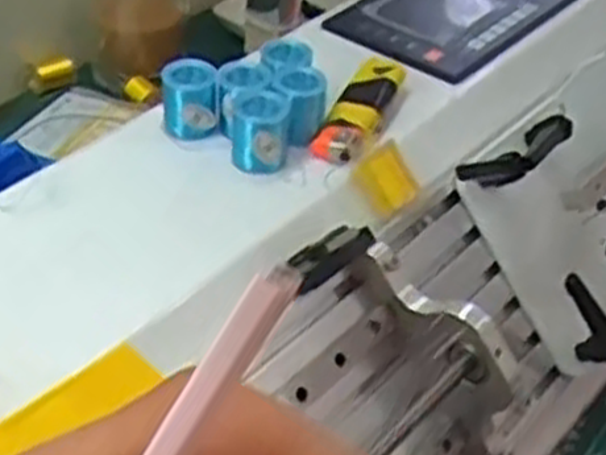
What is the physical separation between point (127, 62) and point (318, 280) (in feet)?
1.187

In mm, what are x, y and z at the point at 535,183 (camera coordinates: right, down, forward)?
(106, -20, 475)

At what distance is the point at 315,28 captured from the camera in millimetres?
568

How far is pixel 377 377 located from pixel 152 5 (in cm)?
37.8

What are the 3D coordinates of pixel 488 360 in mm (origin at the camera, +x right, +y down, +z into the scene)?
(74, 53, 421)

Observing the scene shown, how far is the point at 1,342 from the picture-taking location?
1.304 feet

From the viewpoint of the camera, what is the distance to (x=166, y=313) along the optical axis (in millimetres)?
411

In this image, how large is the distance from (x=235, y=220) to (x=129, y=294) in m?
0.062

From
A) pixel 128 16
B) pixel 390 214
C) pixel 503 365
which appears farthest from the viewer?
pixel 128 16

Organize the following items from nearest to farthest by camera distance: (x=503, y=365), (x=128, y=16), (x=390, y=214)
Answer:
(x=503, y=365) < (x=390, y=214) < (x=128, y=16)

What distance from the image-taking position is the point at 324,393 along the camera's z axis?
0.447m

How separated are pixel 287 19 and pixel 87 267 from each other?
0.269 meters

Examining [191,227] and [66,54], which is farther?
[66,54]

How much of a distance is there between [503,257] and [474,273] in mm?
16

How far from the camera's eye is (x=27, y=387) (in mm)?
382

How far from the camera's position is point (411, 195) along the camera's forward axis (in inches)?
18.38

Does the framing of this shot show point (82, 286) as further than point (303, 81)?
No

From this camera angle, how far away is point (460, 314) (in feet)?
1.381

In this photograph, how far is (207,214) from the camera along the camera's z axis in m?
0.463

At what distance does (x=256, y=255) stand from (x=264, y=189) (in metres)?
0.040

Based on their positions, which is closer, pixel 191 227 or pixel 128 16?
pixel 191 227

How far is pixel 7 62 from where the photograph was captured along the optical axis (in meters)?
0.753

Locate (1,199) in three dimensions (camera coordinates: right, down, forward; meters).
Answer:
(-0.134, -0.012, 0.460)
